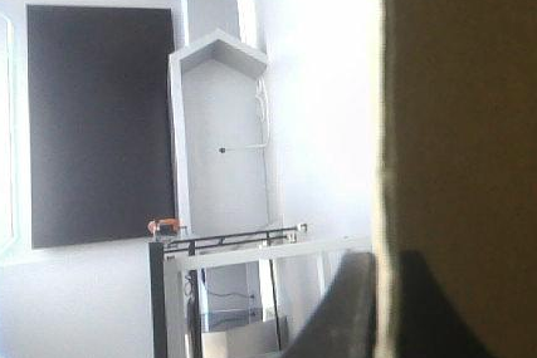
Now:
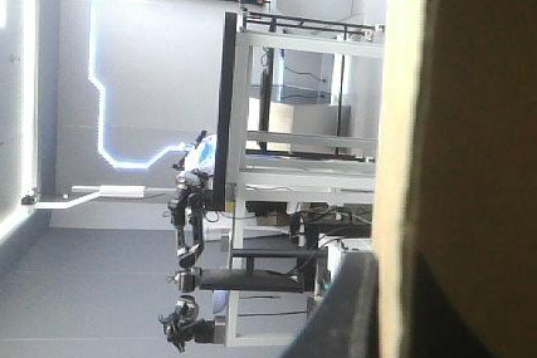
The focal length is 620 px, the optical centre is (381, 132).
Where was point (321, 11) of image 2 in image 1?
[238, 226]
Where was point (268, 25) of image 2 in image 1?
[186, 251]
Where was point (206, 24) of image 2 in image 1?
[119, 266]
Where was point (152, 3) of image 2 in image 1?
[57, 258]
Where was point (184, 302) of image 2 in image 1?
out of view
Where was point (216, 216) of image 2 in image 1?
out of view
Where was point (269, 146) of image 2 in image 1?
out of view
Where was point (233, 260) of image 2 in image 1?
out of view
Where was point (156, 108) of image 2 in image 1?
out of view
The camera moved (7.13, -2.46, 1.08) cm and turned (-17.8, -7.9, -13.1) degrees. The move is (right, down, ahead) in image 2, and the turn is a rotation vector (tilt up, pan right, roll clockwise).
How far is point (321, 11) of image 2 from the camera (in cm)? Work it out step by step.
In image 1: (238, 226)
Lens distortion: small
Corrected for the turn = (238, 226) rotated by (17.8, 7.9, 13.1) degrees = (330, 8)
Parallax in x = 330 − 321 = 9 px, too small to triangulate
Depth by eye ≈ 484.1 cm
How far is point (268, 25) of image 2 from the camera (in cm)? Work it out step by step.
In image 1: (186, 251)
Lens distortion: small
Corrected for the turn = (186, 251) rotated by (17.8, 7.9, 13.1) degrees = (277, 21)
Parallax in x = 277 − 268 = 9 px, too small to triangulate
Depth by eye ≈ 437.4 cm
